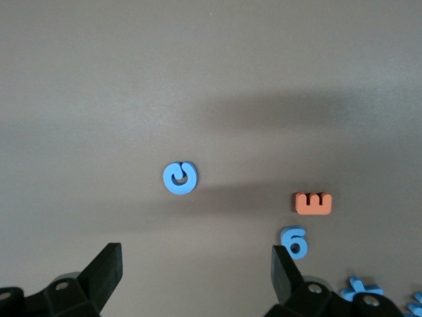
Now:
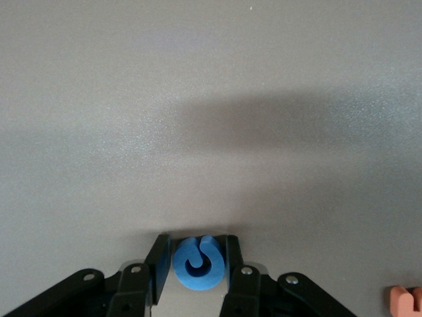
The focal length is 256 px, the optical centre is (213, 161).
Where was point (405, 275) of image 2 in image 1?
[305, 185]
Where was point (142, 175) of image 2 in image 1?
[142, 120]
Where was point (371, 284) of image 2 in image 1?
[284, 192]
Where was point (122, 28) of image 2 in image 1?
[130, 24]
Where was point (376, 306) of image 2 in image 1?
[287, 205]
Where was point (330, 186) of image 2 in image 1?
[259, 128]
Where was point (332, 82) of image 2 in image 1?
[260, 63]
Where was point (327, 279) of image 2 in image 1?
[258, 188]
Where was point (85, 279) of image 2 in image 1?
on the gripper
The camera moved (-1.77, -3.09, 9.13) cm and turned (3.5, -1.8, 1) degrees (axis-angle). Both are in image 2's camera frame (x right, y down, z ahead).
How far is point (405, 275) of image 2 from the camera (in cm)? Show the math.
In image 1: (305, 185)
Lens distortion: small
Corrected for the turn = (305, 185) rotated by (-3.5, 1.8, -1) degrees = (315, 200)
Parallax in x = 315 - 405 = -90 px
Pixels from centre = 315 - 213 = 102 px
Depth = (focal length × move right - pixels from centre × move ahead) / parallax = (256 × (-1.77) - 102 × 9.13) / (-90) = (-453.12 - 931.26) / (-90) = -1384.38 / (-90) = 15.4 cm
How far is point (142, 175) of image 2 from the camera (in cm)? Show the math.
In image 1: (142, 120)
Lens distortion: small
Corrected for the turn = (142, 120) rotated by (-3.5, 1.8, -1) degrees = (151, 137)
Parallax in y = 137 - 175 = -38 px
Pixels from centre = 137 - 161 = -24 px
Depth = (focal length × move down - pixels from centre × move ahead) / parallax = (256 × (-3.09) - (-24) × 9.13) / (-38) = (-791.04 - (-219.12)) / (-38) = -571.92 / (-38) = 15.1 cm
